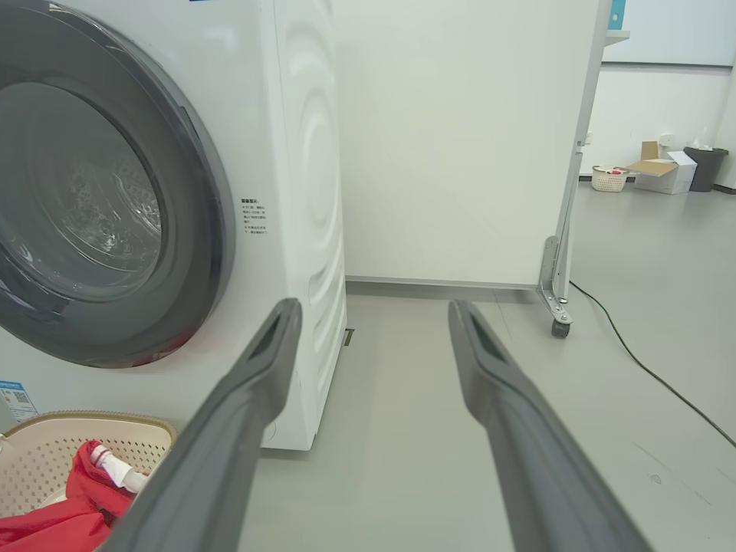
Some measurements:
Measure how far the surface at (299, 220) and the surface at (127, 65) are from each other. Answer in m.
0.256 m.
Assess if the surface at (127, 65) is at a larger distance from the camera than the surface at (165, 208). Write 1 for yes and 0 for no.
0
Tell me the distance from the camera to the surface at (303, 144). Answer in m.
0.568 m.
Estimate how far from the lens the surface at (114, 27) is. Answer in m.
0.417 m.
